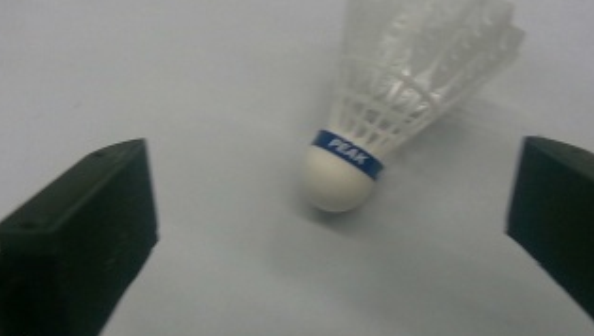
- Tell me the distance between the camera and point (59, 104).
- approximately 18.8 centimeters
- depth of point (231, 197)
- approximately 15.8 centimeters
- the depth at point (146, 51)?
- approximately 19.6 centimeters
- Find the distance between point (496, 285) and the camera.
- approximately 13.3 centimeters
- What's the depth of point (329, 250) in this frame?
- approximately 14.5 centimeters
